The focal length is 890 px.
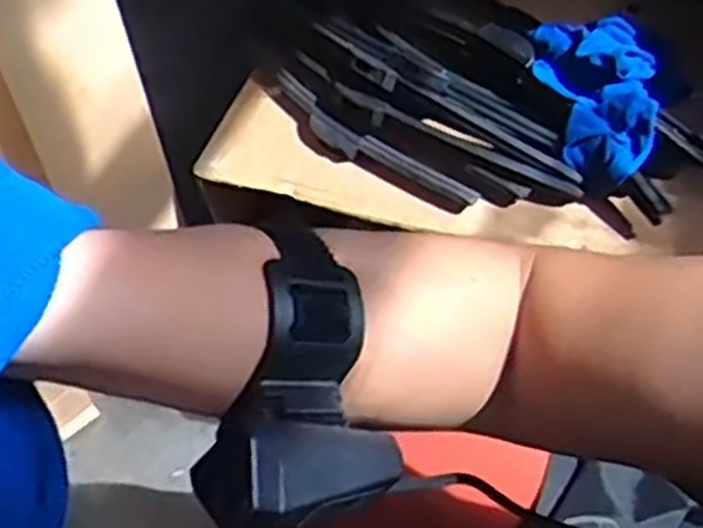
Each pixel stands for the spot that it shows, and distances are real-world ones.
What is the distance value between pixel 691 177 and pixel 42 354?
70.9 centimetres

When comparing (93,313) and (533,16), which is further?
(533,16)

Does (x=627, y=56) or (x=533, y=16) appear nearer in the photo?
(x=627, y=56)

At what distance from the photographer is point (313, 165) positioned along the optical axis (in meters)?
0.94

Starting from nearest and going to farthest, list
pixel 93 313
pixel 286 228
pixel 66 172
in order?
pixel 93 313 < pixel 66 172 < pixel 286 228

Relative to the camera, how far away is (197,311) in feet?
0.92

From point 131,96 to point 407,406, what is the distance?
0.62 meters

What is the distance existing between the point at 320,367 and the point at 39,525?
0.333 ft

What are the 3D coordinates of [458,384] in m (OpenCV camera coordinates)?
(0.040, 0.045, 0.340)

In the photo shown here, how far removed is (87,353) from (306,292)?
0.07 m

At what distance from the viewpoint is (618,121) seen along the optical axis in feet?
2.81

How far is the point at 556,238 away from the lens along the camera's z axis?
0.86 m

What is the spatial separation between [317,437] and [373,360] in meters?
0.04

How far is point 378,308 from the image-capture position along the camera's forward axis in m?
0.31

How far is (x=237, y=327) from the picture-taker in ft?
0.94

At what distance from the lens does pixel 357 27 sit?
1.01m

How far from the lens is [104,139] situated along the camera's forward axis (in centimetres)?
85.7

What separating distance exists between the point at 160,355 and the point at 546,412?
0.16 m

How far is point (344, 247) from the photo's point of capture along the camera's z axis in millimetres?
321

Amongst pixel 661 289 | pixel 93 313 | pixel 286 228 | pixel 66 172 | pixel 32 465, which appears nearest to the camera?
pixel 93 313

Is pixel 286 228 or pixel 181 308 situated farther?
pixel 286 228

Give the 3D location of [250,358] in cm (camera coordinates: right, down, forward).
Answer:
(-3.3, 3.0, 28.9)

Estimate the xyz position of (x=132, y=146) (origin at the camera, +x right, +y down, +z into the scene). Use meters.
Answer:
(-0.220, -0.118, 0.894)
